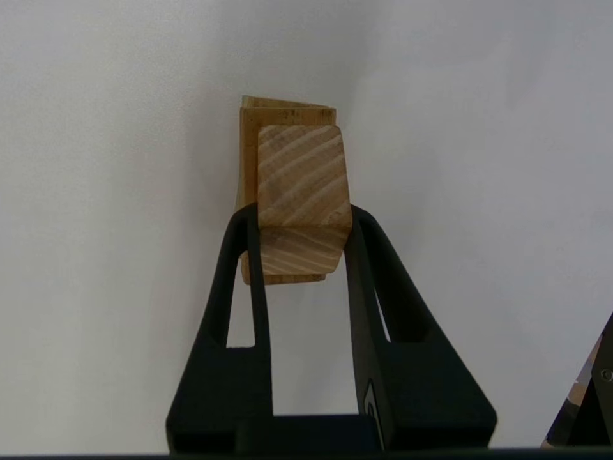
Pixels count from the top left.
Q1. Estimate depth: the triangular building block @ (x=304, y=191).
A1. About 11.8 cm

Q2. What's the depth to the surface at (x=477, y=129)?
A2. About 18.8 cm

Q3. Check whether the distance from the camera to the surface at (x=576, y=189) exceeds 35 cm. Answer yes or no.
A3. No

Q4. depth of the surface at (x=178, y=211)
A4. About 17.3 cm

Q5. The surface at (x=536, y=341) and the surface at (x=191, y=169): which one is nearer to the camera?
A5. The surface at (x=191, y=169)

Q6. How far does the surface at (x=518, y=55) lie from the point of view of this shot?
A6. About 18.1 cm

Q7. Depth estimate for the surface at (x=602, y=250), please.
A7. About 22.2 cm

